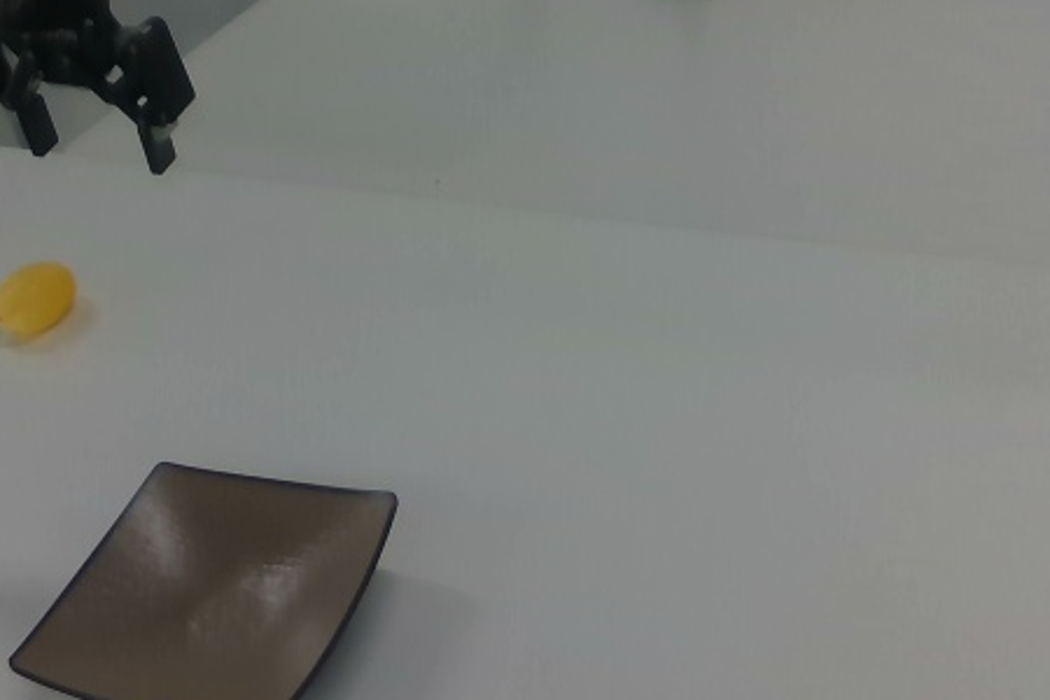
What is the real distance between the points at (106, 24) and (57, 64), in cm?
4.7
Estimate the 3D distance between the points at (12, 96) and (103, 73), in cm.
7.8
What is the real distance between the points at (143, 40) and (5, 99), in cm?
13.0
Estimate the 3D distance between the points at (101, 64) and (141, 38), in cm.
3.8
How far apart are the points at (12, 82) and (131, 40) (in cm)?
10.5
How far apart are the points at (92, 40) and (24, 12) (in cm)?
4.5
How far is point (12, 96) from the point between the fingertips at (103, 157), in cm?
6.9
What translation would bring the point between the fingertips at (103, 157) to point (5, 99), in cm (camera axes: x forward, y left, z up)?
-1.8, 5.9, 3.6
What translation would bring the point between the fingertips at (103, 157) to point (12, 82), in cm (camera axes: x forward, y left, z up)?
-3.9, 4.9, 4.4
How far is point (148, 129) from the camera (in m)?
0.877
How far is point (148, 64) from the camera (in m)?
0.834
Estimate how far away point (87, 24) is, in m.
0.835
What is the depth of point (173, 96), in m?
0.861
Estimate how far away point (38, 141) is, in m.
0.928
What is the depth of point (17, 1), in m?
0.807
